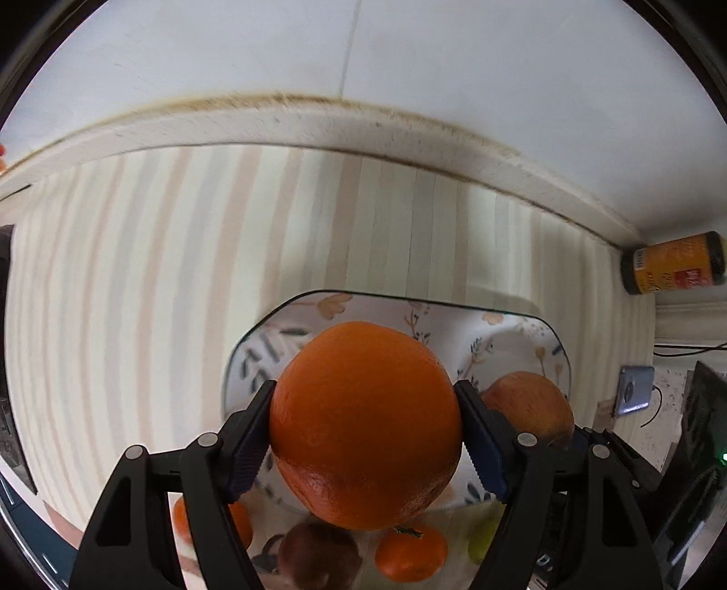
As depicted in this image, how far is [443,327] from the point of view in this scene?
18.5 centimetres

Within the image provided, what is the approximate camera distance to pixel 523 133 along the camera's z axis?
150mm

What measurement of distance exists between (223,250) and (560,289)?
0.984ft

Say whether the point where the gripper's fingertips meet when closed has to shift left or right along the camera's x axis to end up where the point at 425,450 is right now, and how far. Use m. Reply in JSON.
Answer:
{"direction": "right", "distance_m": 0.019}

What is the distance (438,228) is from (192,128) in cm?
21.2

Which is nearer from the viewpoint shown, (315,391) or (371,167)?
(315,391)

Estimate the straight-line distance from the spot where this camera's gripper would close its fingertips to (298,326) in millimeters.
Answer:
61

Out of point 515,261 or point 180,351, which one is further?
point 515,261

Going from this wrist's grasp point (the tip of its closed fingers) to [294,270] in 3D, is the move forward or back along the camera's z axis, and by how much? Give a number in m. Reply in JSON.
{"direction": "forward", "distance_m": 0.055}

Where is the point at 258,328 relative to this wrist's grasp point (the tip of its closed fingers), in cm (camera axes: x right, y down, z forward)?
(-6.2, -2.3, 2.3)

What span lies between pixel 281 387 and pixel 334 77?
0.571 ft

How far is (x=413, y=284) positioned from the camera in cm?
20.0

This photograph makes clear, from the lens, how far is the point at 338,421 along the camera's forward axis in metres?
0.077

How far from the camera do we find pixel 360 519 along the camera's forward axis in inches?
2.99

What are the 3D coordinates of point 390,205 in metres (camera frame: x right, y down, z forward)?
(0.019, -0.077, 0.200)

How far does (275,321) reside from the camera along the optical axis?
159 mm

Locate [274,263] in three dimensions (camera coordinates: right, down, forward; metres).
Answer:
(-0.063, -0.031, 0.184)

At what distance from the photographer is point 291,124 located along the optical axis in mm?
162

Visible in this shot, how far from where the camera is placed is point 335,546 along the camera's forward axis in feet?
0.494

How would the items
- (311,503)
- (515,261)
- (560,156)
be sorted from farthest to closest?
(515,261) → (560,156) → (311,503)

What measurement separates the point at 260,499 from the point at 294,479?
14.3 cm

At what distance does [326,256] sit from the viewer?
0.190 metres

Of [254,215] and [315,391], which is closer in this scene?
[315,391]

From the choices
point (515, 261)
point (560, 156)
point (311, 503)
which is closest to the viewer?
point (311, 503)

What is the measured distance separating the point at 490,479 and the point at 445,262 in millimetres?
166

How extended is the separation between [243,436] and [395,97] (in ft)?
0.656

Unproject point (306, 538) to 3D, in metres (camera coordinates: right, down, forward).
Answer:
(-0.044, 0.173, 0.152)
